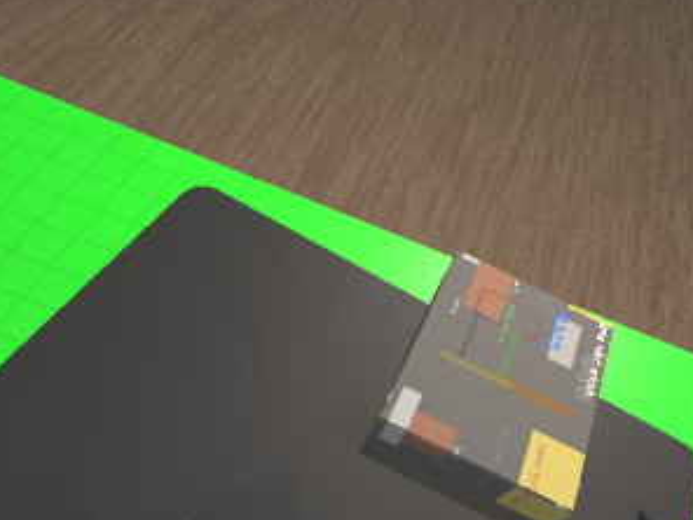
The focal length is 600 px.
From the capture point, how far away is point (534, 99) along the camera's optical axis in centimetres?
182.7

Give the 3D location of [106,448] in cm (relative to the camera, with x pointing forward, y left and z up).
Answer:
(26.6, 9.5, -7.8)

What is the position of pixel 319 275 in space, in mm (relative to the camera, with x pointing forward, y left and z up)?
(327, 11, -8)

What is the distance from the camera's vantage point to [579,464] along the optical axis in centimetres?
23.4

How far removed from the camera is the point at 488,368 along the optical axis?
0.831 feet

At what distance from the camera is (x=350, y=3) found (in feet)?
6.36

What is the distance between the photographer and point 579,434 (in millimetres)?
241

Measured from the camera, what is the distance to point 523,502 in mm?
236

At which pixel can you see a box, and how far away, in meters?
(495,397), 0.246 meters

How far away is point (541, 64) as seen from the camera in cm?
193.7

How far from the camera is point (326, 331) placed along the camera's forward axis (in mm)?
308
